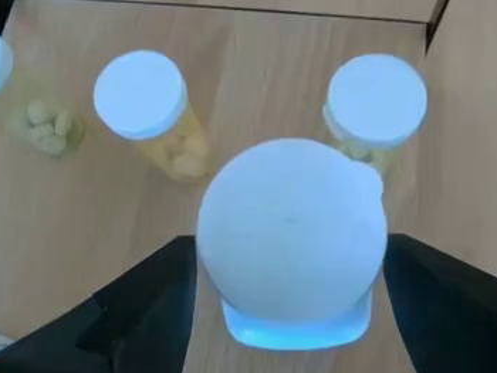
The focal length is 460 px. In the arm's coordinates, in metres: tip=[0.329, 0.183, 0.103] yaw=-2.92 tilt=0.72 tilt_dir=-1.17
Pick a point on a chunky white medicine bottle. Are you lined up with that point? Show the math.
Chunky white medicine bottle: at (293, 240)
Going straight down, the gripper lands at: (300, 248)
Gap right in the picture ≈ 0.000 m
Gap up in the picture ≈ -0.002 m
Picture right, in the arm's axes = (cos(yaw), sin(yaw)) = (cos(-2.92), sin(-2.92)) = (-0.976, -0.220)
Picture up, in the arm's axes = (-sin(yaw), cos(yaw)) = (0.220, -0.976)
Move = gap right × picture right + gap up × picture up = 0.000 × (-0.976, -0.220) + (-0.002) × (0.220, -0.976) = (0.000, 0.002) m
Goal = tip + move = (0.329, 0.183) + (0.000, 0.002) = (0.329, 0.185) m
Distance to move = √(0.000² + 0.002²) = 0.002 m
Lined up (within 0.02 m)? 0.002 < 0.02, so yes
